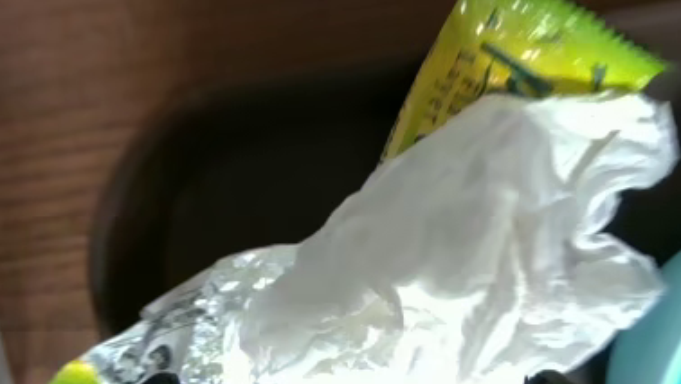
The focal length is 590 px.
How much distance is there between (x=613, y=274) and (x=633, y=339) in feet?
0.102

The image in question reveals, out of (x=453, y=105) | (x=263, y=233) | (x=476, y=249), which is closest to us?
(x=476, y=249)

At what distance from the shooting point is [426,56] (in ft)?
0.523

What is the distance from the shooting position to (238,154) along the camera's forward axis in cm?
16.1

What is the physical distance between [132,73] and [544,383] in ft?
0.428

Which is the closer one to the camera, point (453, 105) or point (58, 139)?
point (453, 105)

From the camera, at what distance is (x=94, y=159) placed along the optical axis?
0.163 m

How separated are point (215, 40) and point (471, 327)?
10.1 cm

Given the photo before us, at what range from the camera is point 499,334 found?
12.1cm

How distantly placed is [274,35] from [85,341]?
10.1cm

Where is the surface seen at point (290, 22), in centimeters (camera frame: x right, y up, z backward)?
(-1.3, 4.6, -16.0)

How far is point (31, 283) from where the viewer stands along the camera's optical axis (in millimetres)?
165

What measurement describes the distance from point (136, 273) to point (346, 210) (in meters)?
0.071

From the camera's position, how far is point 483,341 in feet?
0.399

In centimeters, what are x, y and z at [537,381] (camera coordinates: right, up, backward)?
(3.1, -2.9, -9.0)

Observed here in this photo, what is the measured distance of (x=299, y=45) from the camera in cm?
16.1

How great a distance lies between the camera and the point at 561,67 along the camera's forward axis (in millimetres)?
141

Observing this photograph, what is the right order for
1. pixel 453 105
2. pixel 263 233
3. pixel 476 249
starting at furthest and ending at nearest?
pixel 263 233 → pixel 453 105 → pixel 476 249

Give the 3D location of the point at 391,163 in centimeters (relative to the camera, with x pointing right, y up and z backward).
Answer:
(1.1, 0.6, -12.7)

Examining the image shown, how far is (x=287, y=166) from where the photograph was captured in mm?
161

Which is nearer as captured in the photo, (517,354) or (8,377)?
(517,354)

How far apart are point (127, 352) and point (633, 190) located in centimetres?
13.6

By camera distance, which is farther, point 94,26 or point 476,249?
point 94,26
